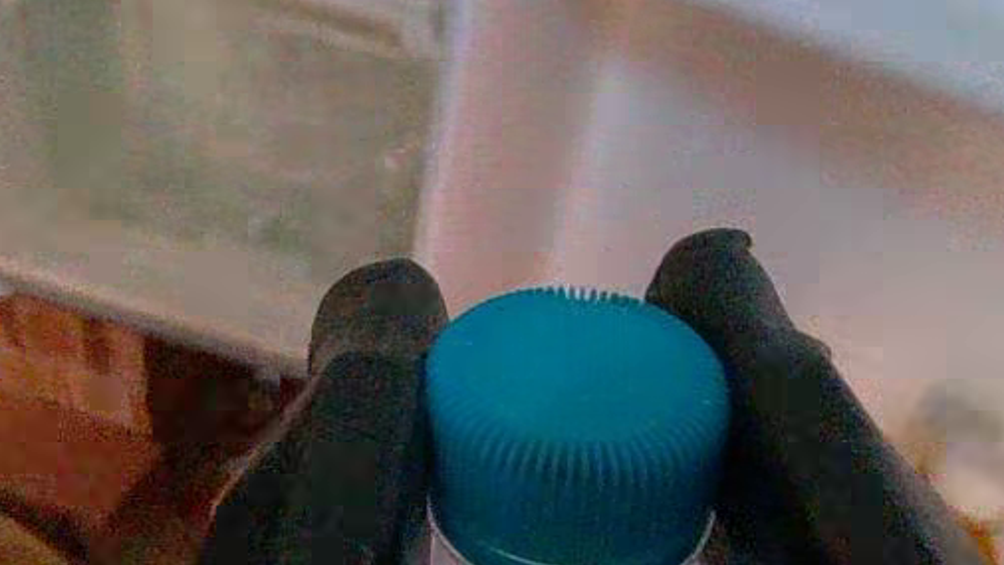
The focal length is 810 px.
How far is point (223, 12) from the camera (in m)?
0.548
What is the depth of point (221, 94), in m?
0.599
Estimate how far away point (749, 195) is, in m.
0.302
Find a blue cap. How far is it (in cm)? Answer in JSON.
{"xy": [574, 401], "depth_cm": 7.2}
